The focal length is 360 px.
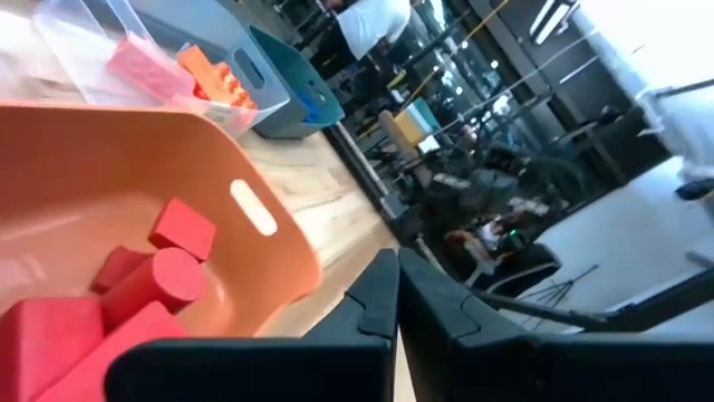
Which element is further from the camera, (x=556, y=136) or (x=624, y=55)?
(x=556, y=136)

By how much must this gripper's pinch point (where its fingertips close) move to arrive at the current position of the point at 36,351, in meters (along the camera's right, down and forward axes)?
(-0.136, 0.038, 0.029)

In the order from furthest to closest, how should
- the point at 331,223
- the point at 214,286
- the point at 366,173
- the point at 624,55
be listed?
the point at 624,55 > the point at 366,173 > the point at 331,223 > the point at 214,286

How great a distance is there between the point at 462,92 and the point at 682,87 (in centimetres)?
186.4

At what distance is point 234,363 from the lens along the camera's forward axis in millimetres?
36

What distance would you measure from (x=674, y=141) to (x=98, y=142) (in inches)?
170.87

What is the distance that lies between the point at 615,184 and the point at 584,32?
1.585 metres

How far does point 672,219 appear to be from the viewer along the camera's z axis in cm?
339.2

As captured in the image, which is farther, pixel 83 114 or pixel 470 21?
pixel 470 21

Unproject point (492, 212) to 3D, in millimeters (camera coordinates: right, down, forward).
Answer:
(192, 11, 523)

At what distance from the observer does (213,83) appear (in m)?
0.379

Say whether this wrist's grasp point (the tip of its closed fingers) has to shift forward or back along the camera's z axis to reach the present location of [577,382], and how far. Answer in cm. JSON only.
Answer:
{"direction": "back", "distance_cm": 7.3}

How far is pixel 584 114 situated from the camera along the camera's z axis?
3.745 meters

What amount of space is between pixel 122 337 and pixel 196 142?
15.3cm

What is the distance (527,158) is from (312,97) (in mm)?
389

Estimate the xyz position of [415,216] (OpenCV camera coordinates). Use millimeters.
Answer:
(114, 22, 746)

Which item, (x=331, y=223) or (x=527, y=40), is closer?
(x=331, y=223)

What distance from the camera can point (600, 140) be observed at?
367.2cm

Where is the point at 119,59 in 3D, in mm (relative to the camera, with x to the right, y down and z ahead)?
(-214, -129, 318)

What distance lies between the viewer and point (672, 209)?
3400 millimetres

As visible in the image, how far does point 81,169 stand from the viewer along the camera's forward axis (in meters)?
0.194

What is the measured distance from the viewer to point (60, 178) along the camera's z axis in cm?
18.6

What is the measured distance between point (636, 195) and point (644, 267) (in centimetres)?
69.2

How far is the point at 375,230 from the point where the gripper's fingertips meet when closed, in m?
0.562

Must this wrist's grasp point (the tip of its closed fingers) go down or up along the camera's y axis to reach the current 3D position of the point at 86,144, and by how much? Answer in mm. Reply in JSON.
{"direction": "up", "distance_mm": 50}

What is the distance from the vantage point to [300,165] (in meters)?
0.562

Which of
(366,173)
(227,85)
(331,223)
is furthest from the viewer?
(366,173)
